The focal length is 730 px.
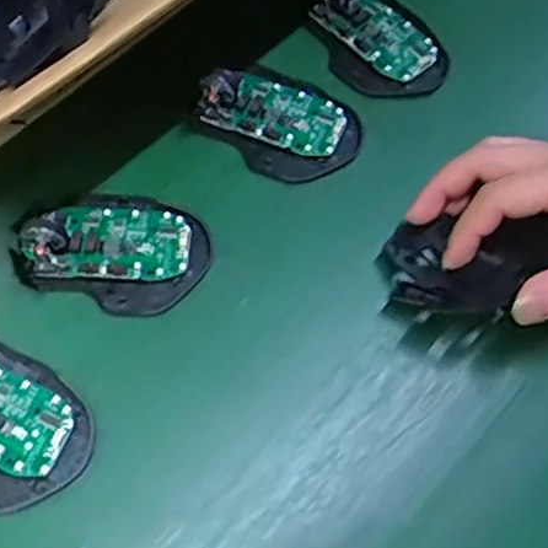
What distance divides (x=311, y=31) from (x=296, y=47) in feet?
0.060

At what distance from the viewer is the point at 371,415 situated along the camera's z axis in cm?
39.9

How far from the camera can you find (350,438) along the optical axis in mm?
395

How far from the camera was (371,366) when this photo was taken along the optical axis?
1.350 feet

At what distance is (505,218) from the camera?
1.313 ft

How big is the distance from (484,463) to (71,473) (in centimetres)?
21.9

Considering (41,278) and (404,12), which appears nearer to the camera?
(41,278)

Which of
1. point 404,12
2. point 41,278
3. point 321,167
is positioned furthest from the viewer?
point 404,12

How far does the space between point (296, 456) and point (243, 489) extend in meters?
0.032

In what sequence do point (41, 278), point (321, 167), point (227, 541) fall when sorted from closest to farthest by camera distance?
point (227, 541) < point (41, 278) < point (321, 167)

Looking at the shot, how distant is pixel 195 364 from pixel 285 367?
0.049 m

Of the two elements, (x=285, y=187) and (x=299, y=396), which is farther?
(x=285, y=187)

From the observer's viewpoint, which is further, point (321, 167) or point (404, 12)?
point (404, 12)

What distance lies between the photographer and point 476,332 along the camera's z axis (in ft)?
1.416

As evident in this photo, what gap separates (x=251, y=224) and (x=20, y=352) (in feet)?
0.502

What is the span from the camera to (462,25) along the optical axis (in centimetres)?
50.7

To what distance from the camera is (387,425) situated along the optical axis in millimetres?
400

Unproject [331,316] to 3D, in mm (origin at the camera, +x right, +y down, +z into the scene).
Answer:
(32, 24, 430)

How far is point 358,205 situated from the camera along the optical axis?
46.6 centimetres

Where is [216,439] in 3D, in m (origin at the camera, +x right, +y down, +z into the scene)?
(-0.031, 0.086, 0.394)

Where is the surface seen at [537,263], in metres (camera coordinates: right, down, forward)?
(0.142, -0.007, 0.417)

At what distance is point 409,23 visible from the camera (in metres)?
0.500

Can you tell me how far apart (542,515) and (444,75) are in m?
0.268
